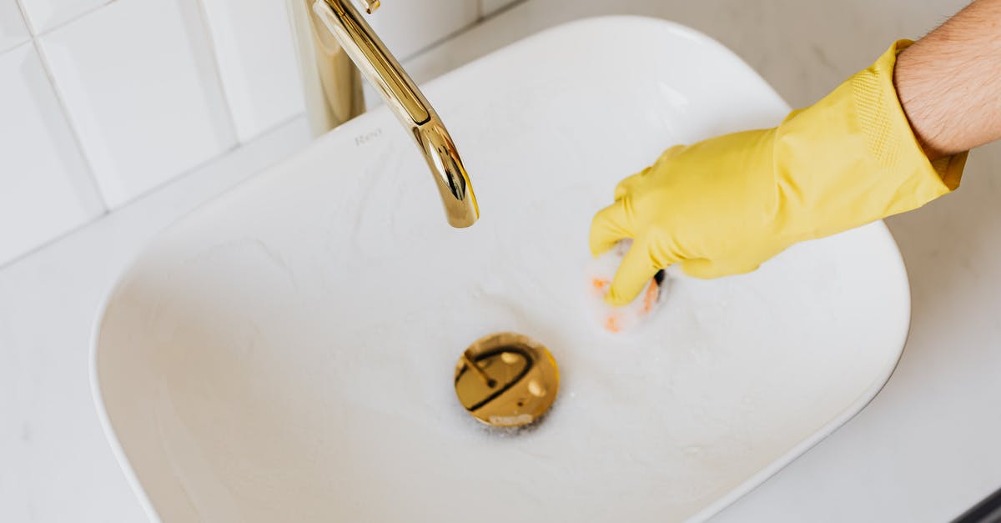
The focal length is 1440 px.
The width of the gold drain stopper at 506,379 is 6.6 cm.
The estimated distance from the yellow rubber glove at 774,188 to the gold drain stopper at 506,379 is 20.8 cm.
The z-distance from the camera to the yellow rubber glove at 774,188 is 86.2 cm.
